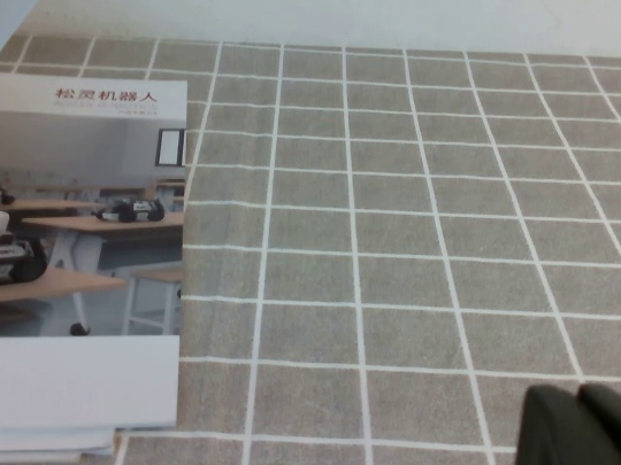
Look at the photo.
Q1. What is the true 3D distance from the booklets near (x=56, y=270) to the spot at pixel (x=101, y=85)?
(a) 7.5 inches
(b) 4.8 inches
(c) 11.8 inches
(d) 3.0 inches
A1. a

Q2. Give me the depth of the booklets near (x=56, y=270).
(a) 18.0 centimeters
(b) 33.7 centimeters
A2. b

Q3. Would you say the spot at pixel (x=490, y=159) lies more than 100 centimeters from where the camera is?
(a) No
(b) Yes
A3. a

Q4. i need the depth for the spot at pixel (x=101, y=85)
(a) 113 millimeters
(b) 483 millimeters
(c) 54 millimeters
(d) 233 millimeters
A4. b

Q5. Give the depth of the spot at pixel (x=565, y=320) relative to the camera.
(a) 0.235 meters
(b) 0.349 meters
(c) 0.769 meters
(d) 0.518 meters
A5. b

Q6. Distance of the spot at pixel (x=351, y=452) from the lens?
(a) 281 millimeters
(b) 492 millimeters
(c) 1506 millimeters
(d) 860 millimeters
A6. a

